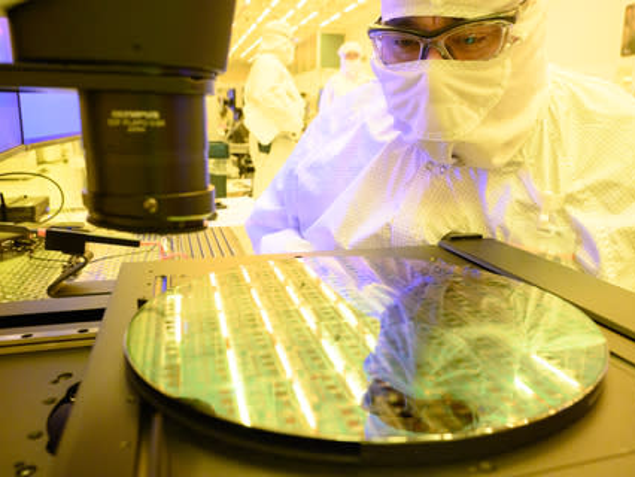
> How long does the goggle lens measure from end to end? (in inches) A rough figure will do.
~6 in.
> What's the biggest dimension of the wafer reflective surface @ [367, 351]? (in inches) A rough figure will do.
~13 in.
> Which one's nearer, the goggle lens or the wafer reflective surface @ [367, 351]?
The wafer reflective surface.
